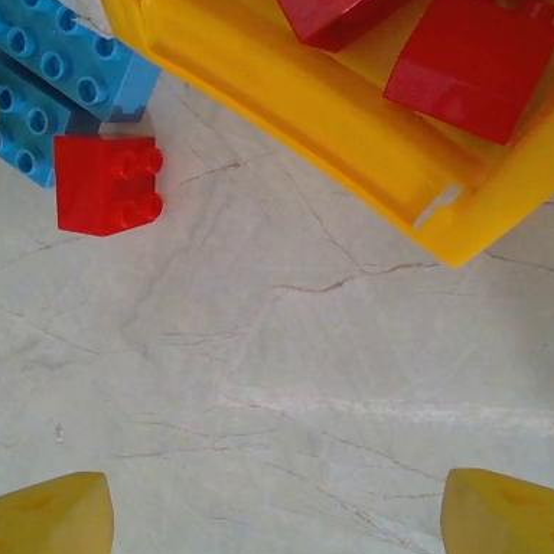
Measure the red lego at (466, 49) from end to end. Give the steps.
Physical size ~ 3.1 cm
Edges: (416, 28), (538, 80)
Size in the image = sqrt((538 - 416)**2 + (80 - 28)**2) = 133 px
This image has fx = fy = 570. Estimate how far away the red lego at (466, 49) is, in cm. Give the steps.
Depth = focal length * physical size / size in the image = 570 * 3.1 / 133 = 13.3 cm
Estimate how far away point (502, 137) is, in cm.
13.2
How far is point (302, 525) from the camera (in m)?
0.23
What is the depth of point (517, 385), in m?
0.18
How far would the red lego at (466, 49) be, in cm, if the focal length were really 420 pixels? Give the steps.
Depth = focal length * physical size / size in the image = 420 * 3.1 / 133 = 9.8 cm
